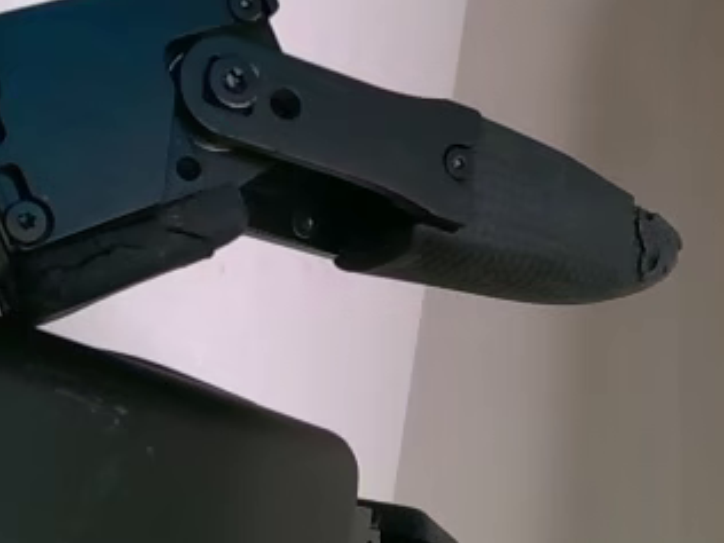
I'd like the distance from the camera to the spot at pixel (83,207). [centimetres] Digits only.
7.6
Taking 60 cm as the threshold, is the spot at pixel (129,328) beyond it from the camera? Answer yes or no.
no
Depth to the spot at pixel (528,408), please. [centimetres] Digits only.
69.9
